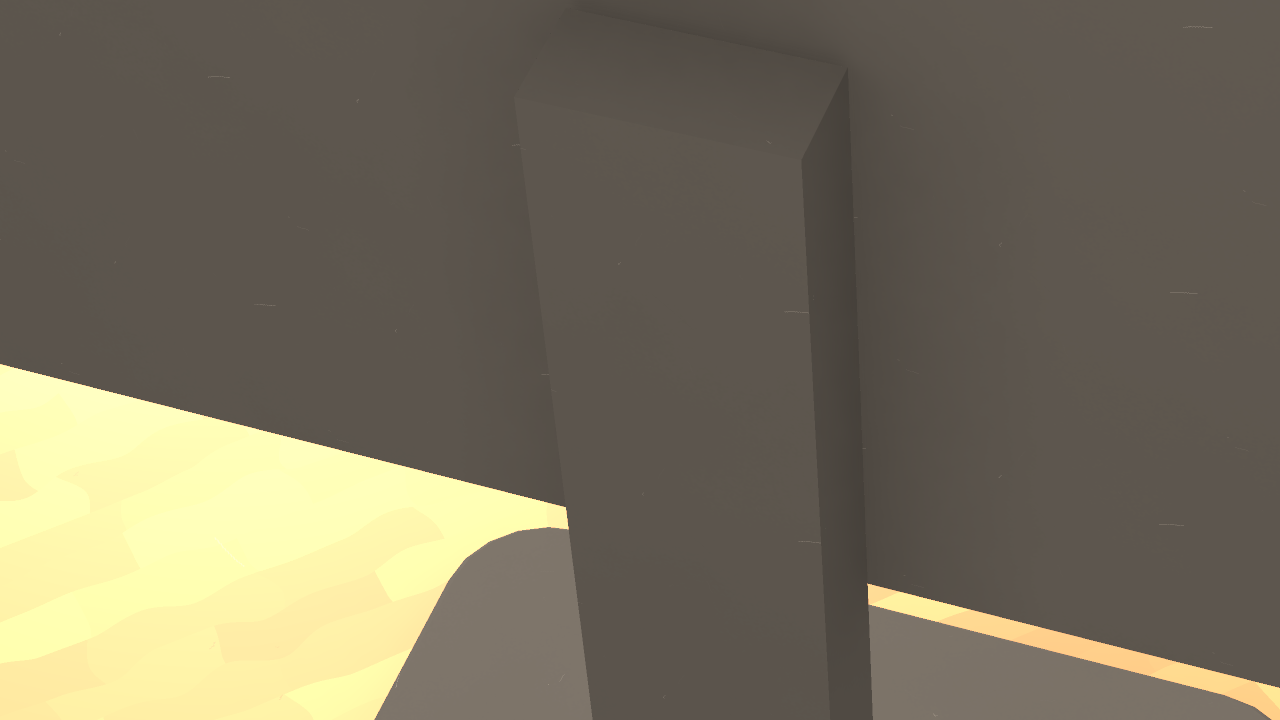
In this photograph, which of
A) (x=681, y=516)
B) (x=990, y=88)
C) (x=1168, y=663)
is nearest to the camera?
(x=990, y=88)

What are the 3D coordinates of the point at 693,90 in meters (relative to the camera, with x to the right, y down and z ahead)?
(0.010, -0.048, 0.690)

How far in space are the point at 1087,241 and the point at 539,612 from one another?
0.952 ft

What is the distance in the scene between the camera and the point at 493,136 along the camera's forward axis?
0.743 m

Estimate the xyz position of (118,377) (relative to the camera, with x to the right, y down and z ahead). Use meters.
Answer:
(-0.115, 0.004, 0.847)

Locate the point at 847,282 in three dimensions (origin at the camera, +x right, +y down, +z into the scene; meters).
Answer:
(0.039, -0.015, 0.726)

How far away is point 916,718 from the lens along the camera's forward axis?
928 millimetres

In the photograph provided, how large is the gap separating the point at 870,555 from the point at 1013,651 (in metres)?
0.156

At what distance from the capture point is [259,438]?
1018 millimetres

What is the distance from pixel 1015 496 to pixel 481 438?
4.74 inches

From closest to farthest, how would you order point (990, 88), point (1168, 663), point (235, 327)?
1. point (990, 88)
2. point (235, 327)
3. point (1168, 663)

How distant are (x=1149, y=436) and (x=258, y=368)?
0.202m

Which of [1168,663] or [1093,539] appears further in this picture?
[1168,663]

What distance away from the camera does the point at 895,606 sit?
96.5cm

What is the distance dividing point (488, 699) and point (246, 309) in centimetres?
16.6

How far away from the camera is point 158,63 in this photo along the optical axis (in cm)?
76.5

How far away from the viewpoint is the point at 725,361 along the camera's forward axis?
72.3 cm

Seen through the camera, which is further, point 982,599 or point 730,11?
point 982,599

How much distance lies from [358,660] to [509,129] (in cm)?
25.9

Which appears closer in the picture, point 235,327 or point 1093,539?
point 1093,539

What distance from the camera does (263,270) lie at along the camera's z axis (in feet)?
2.626

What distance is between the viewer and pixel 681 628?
2.593 feet

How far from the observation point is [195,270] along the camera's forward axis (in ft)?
2.654
